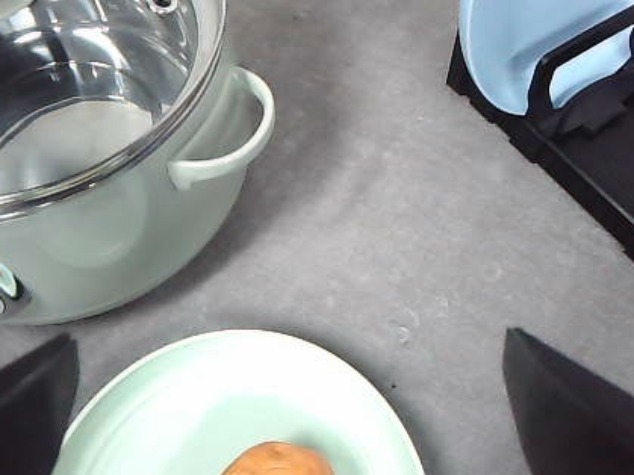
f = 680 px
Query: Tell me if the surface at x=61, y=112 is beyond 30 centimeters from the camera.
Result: Yes
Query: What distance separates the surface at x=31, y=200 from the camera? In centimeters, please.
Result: 31.1 centimeters
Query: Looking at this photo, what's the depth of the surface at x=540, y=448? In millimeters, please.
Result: 115 millimeters
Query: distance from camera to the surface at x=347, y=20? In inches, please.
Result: 21.8 inches
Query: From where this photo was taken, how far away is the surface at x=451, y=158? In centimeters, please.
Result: 48.5 centimeters
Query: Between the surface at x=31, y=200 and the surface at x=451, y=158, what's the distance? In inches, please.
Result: 11.4 inches
